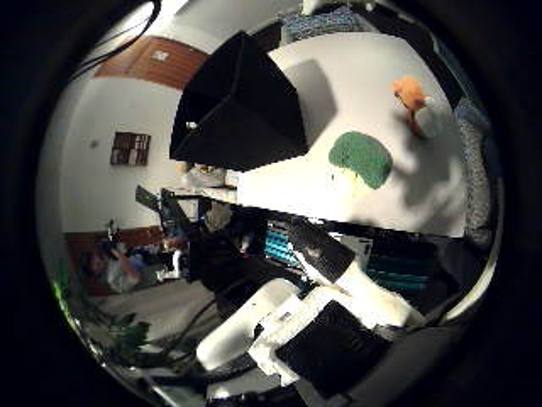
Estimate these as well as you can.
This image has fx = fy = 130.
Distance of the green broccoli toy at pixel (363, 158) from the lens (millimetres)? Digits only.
200
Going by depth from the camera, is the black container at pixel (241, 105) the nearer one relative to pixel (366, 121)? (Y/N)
Y.
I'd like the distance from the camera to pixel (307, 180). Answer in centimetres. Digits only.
35.7
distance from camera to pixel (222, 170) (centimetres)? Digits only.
108.6
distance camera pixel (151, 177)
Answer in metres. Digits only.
1.681
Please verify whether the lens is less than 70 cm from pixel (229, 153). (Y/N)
Y.
